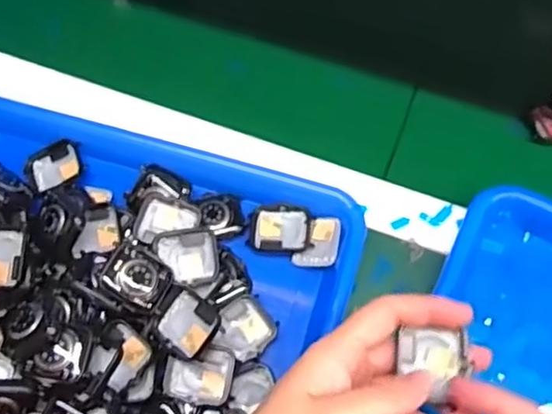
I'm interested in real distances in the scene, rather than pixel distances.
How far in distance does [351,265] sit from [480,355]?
0.109 meters

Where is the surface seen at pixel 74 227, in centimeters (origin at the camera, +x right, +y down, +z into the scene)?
(-13.7, 1.4, 40.4)

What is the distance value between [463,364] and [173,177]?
0.785 feet

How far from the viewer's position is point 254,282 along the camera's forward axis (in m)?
0.422

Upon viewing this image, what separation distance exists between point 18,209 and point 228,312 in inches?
6.58

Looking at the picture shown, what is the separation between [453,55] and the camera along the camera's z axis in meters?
1.092

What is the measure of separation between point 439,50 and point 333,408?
918 mm

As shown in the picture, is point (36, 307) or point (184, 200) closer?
point (36, 307)

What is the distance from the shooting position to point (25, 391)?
0.354 metres

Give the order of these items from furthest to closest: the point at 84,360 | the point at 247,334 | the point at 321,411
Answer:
the point at 247,334 > the point at 84,360 > the point at 321,411

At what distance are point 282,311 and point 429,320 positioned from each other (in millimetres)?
125

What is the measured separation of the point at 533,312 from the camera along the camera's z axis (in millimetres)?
420

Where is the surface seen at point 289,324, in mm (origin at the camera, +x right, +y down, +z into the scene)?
(9, 80, 410)

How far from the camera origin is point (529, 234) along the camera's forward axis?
43.6cm

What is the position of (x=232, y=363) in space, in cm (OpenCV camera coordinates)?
(-2.8, 10.0, 38.4)

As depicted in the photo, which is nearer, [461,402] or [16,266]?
[461,402]

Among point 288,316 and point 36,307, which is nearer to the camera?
point 36,307

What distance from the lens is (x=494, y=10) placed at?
106.6 centimetres

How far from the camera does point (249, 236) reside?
0.439 metres

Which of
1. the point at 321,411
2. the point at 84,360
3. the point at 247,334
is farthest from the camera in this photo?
the point at 247,334

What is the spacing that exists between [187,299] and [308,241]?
3.89 inches

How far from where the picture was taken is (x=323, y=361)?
11.71 inches

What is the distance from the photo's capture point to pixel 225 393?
1.244 ft
